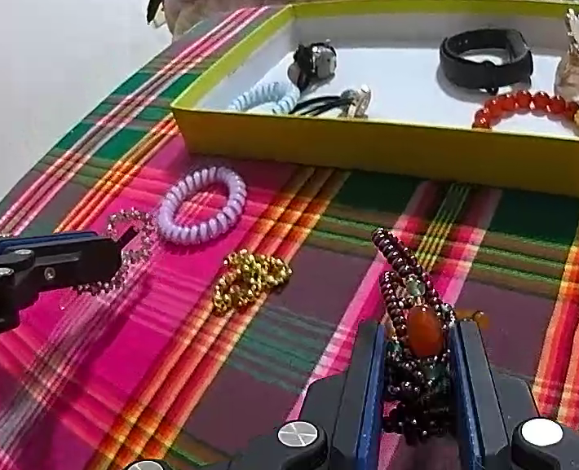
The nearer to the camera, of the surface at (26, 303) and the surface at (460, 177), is the surface at (26, 303).
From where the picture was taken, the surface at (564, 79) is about 24 centimetres away.
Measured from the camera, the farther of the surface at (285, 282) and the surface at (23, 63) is the surface at (23, 63).
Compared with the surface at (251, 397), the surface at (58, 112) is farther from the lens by 120 centimetres.
